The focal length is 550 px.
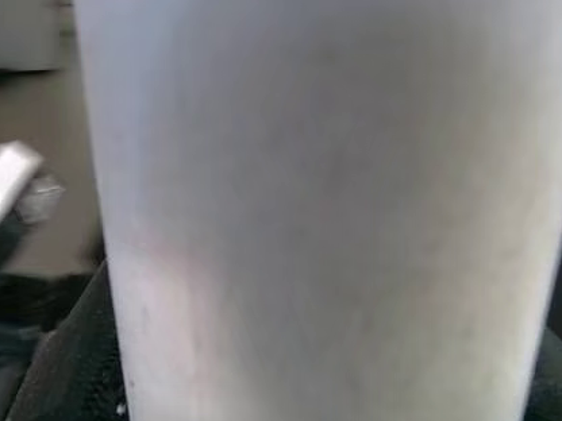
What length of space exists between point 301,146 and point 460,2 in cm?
1.7

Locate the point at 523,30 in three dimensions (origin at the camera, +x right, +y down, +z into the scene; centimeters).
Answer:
(2.0, -1.5, 4.6)

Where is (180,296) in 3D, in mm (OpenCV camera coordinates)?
(-10, 8, 54)

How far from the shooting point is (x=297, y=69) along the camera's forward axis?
4.4 cm

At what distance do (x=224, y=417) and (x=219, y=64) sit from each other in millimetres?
34

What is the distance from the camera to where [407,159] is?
0.157 feet

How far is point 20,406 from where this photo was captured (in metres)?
0.06

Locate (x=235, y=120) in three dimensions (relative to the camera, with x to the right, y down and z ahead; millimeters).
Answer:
(-4, -8, 47)

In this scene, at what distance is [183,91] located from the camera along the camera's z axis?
47 mm

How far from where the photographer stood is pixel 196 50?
0.04 metres

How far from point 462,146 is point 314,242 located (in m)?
0.01

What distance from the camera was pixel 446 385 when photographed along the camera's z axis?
0.06 metres

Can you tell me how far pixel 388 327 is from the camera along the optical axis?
2.13 inches

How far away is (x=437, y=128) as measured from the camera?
0.155 ft

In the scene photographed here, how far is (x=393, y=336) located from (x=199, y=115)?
0.092 feet

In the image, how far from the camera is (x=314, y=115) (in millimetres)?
46
